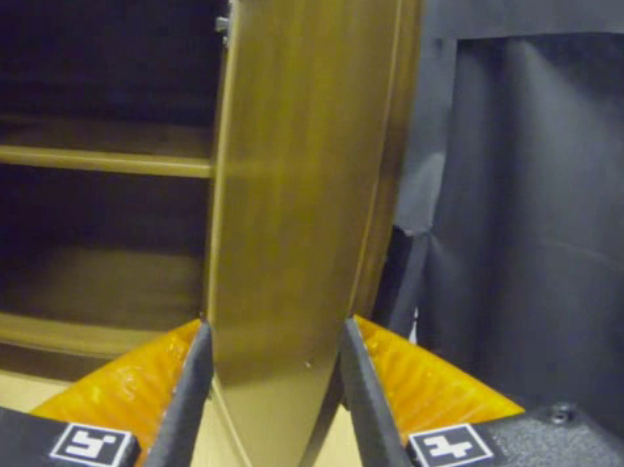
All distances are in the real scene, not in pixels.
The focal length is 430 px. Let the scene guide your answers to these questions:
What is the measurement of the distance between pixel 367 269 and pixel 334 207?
0.033 m

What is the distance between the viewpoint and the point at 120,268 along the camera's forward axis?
712 millimetres

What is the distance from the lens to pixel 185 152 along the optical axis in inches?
17.62

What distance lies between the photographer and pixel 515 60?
740 mm

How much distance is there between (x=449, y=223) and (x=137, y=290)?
32.87 inches

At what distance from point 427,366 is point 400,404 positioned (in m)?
0.021

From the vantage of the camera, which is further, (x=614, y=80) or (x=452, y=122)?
(x=452, y=122)

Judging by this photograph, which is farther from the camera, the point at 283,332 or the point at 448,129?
the point at 448,129

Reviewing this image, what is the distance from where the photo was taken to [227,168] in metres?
0.362

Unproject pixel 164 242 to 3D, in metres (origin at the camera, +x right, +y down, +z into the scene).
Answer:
(-0.283, 0.025, 0.783)

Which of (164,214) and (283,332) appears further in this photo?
(164,214)

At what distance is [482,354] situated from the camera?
967 millimetres

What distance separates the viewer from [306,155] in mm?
192

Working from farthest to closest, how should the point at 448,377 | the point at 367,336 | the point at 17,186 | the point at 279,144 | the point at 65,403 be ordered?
the point at 17,186
the point at 279,144
the point at 367,336
the point at 448,377
the point at 65,403

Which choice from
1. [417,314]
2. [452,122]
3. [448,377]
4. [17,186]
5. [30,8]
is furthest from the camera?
[417,314]

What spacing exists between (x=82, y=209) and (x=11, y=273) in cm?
20.2

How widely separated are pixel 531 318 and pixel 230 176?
0.755 metres

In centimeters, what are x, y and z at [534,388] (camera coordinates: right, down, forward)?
(49.2, 41.4, 79.2)

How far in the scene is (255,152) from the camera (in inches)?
10.90

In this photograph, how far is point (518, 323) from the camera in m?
0.842

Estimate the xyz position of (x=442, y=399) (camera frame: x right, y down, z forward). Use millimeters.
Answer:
(34, 51, 100)

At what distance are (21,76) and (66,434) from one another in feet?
2.330

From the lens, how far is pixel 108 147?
0.414m
